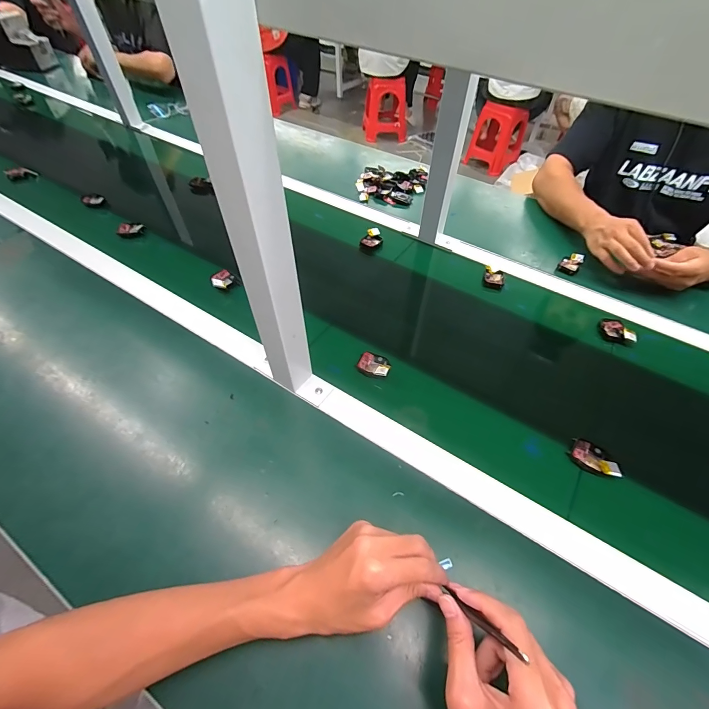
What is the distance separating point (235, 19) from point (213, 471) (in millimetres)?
402

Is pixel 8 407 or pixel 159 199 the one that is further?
pixel 159 199

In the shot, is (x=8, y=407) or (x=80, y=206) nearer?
(x=8, y=407)

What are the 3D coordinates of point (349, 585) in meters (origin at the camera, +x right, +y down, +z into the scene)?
(-0.003, 0.189, 0.273)

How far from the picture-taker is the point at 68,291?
0.578 meters

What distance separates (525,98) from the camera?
7.112 ft

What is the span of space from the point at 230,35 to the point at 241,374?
36.1 centimetres

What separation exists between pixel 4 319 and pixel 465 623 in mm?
742

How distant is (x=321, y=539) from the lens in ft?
1.195

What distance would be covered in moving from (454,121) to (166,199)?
101.4 centimetres

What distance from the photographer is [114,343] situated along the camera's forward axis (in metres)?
0.533

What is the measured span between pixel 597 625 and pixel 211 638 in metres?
0.351

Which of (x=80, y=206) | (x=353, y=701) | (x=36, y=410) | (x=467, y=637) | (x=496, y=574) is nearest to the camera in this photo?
(x=467, y=637)

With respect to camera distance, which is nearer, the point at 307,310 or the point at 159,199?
the point at 307,310

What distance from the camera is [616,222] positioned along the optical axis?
0.609 metres

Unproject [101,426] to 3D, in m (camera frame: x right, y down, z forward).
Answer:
(-0.311, 0.090, 0.442)

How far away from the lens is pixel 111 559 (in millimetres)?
355

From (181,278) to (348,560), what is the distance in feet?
1.711

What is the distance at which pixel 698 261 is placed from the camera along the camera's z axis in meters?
0.560

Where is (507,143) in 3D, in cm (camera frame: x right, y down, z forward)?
(105.8, -143.7, 233.2)

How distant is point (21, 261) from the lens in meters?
0.630

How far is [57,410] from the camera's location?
1.508 feet

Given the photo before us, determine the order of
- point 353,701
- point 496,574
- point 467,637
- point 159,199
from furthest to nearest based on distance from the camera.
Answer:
point 159,199, point 496,574, point 353,701, point 467,637
